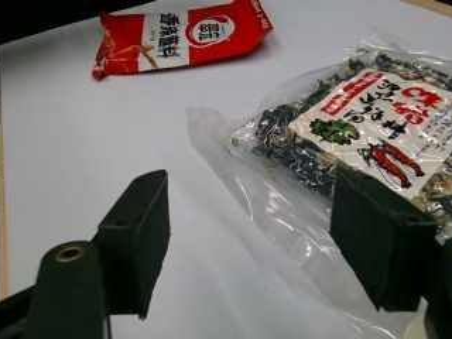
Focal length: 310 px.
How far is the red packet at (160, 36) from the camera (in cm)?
37.5
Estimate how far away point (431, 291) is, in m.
0.068
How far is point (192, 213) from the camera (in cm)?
21.5
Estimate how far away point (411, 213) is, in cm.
7.2
